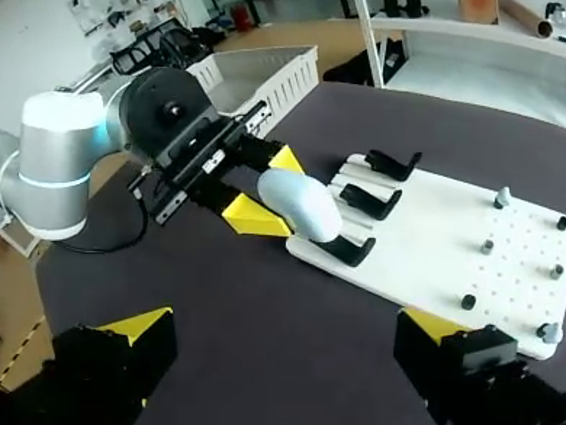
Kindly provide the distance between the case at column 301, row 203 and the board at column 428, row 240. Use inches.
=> 7.0 in
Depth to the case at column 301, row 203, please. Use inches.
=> 6.5 in
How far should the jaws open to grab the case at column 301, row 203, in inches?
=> 1.1 in
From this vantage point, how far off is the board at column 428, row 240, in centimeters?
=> 28.4 cm
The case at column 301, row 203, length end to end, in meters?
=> 0.056 m
